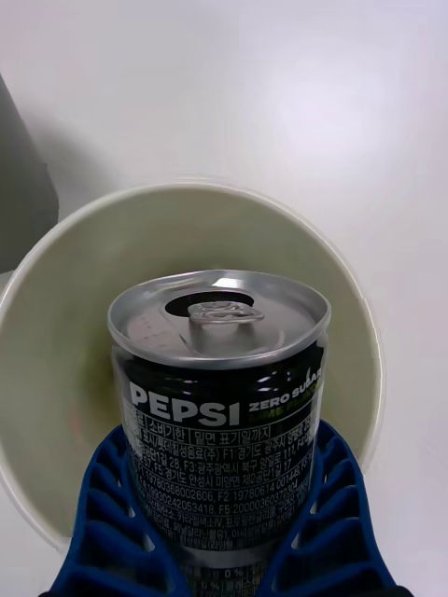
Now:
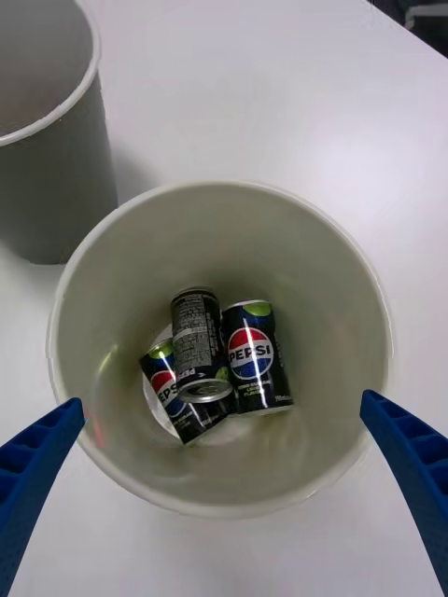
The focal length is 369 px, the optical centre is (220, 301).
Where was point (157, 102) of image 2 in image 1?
[85, 59]
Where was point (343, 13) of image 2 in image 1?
out of view
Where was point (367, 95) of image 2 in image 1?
[325, 23]
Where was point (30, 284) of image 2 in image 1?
out of view
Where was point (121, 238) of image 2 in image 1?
[59, 265]
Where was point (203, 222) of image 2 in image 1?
[154, 226]
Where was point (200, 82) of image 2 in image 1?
[132, 28]
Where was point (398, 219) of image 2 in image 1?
[369, 168]
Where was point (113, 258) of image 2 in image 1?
[55, 288]
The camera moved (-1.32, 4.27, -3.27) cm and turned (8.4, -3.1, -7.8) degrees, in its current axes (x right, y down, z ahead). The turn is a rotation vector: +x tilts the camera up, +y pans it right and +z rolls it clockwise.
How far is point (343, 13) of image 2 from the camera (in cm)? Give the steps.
Same point in image 1: out of view, so can't triangulate
Estimated depth ≈ 67.5 cm
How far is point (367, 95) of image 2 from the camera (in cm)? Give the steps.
Same point in image 1: (325, 23)
Lens distortion: too large to triangulate
Estimated depth ≈ 60.5 cm
